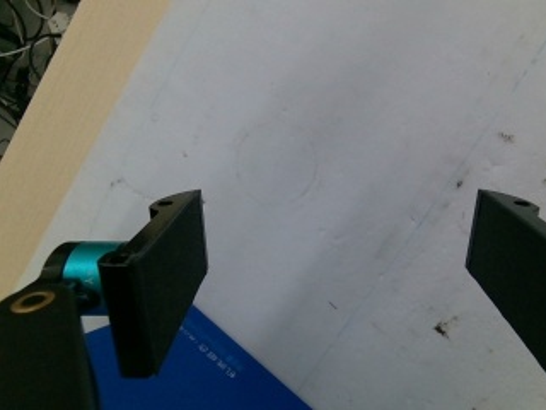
### Please verify whether the lens is less than 500 millimeters from the spot at (260,298). Return JSON.
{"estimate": true}

### What's the depth to the spot at (69,122)? In mm, please. Return JSON.
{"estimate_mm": 295}

### Between the spot at (31,117) and the spot at (449,357), how far is it? In mm, please. Return JSON.
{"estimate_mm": 343}

### Which is nearer in depth, the spot at (31,117) or the spot at (289,390)? Return JSON.
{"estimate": "spot at (289,390)"}

### From where this photo was taken, how far away is the spot at (449,357)? In mm, please. Return JSON.
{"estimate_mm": 183}

